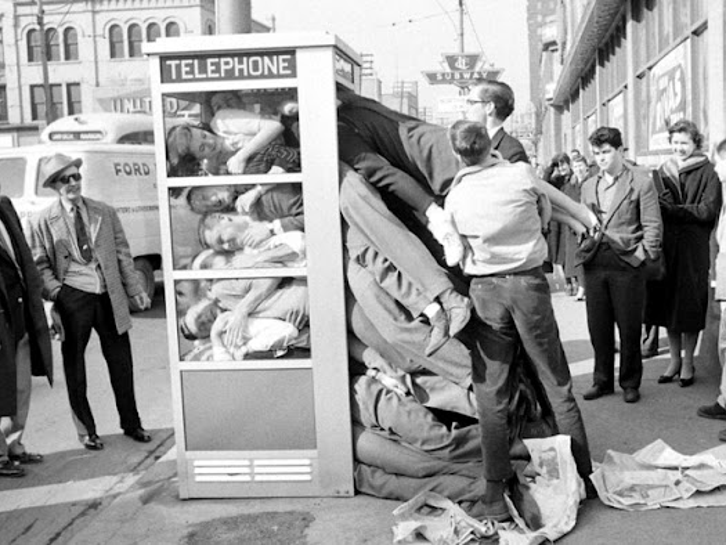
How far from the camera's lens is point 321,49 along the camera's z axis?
4.73 metres

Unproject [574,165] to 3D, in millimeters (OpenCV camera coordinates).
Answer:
(2510, -1271, 11331)

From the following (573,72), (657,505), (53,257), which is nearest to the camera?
(657,505)

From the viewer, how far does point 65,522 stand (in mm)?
4968

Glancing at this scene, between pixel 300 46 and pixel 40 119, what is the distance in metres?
49.7

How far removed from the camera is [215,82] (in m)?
4.83

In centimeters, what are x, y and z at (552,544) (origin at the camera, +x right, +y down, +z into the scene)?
(85, 122, 429)

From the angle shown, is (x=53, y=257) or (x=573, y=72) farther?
(x=573, y=72)

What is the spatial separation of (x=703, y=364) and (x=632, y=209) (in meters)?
1.87

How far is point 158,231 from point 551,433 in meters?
8.97

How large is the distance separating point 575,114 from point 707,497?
23.6m

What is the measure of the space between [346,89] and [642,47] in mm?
9317

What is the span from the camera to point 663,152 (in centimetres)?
1091

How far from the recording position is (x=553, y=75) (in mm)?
41045

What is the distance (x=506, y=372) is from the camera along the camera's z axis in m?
4.52

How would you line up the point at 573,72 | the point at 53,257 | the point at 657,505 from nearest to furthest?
1. the point at 657,505
2. the point at 53,257
3. the point at 573,72

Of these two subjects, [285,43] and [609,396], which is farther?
[609,396]

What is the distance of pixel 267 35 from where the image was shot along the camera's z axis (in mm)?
4646

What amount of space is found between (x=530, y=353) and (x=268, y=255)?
1.44 metres

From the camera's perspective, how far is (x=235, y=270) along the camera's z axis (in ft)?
16.3

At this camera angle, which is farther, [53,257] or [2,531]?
[53,257]

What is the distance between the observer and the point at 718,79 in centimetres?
817

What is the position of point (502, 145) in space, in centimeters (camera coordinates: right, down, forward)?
(78, -71, 533)
